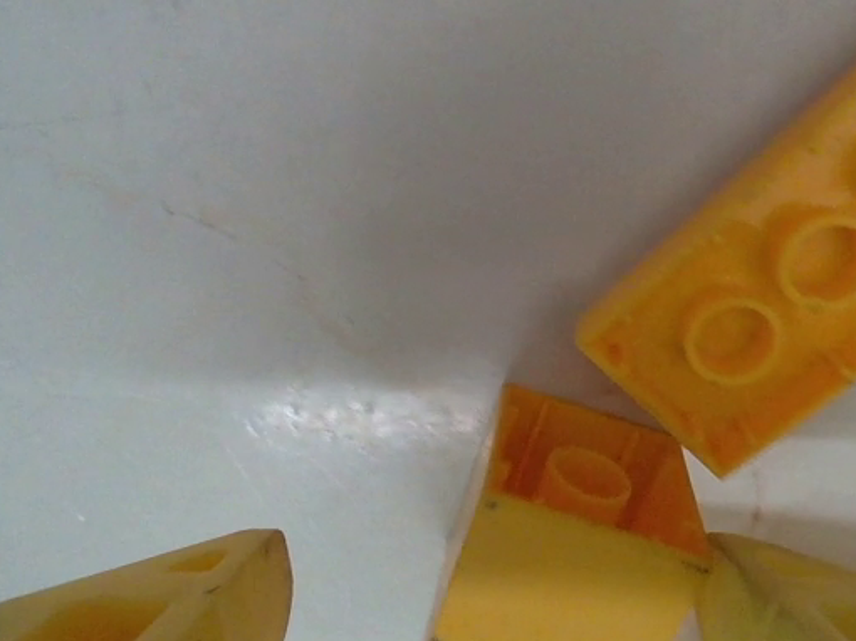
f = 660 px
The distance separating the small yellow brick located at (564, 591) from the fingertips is 1.1 cm.
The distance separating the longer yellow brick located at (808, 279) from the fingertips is 5.9 cm.
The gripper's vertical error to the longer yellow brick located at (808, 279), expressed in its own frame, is 3.9 cm up.
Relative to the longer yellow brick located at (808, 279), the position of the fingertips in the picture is lower.
